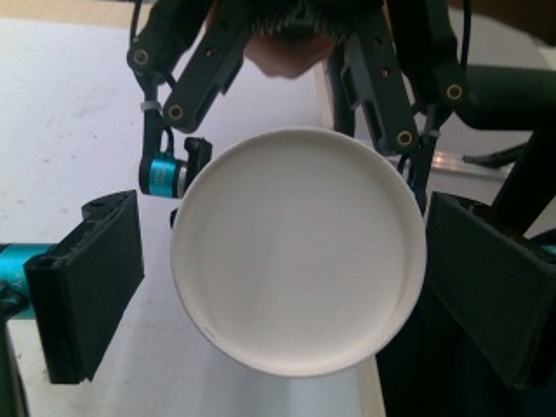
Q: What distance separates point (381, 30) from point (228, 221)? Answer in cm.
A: Roughly 9.1 cm.
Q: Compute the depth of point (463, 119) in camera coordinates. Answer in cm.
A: Roughly 34.2 cm.
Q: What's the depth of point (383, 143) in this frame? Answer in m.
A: Roughly 0.142 m.
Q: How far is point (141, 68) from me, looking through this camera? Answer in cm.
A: Roughly 12.7 cm.
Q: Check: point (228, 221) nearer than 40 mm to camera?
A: No.
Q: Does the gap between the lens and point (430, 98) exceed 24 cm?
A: No.
